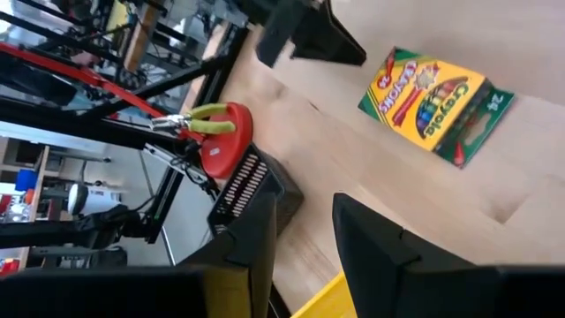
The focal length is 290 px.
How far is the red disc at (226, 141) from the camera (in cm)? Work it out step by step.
Physical size ≈ 14.0 cm
Edge pixels: (215, 178), (238, 104)
Apparent size = √((238 - 215)² + (178 - 104)²) = 77 px
Depth = focal length × physical size / apparent size = 290 × 14.0 / 77 = 52.7 cm
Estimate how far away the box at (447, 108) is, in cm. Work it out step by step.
Physical size ≈ 11.7 cm
Edge pixels: (380, 68), (489, 134)
Apparent size = √((489 - 380)² + (134 - 68)²) = 127 px
Depth = focal length × physical size / apparent size = 290 × 11.7 / 127 = 26.7 cm
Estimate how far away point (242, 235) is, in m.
0.071
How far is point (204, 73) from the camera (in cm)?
59.7
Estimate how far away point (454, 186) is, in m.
0.247
